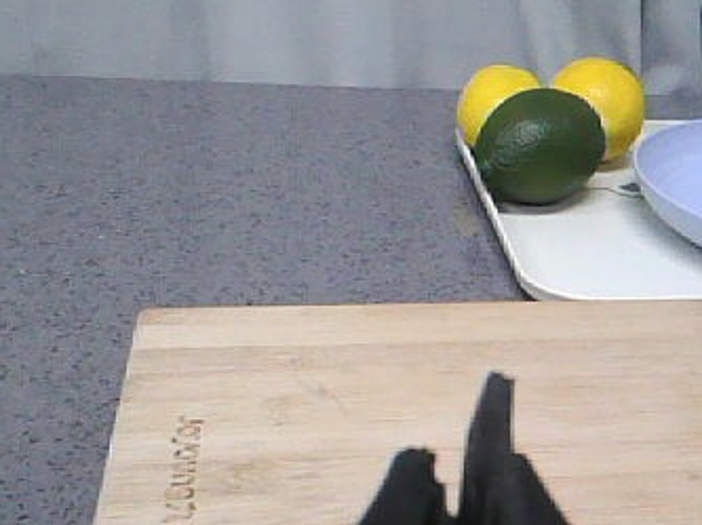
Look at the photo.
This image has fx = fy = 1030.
Which is nearest the camera out of the spot at (x=652, y=241) and the spot at (x=114, y=24)? Answer: spot at (x=652, y=241)
I need to know which is nearer the camera, the spot at (x=176, y=498) or the spot at (x=329, y=123). Answer: spot at (x=176, y=498)
Camera-to-spot at (x=587, y=104) range? (in cm) Number only. Answer: 60.0
Let me know the depth of the spot at (x=633, y=123). (in cm) Number only. Answer: 65.2
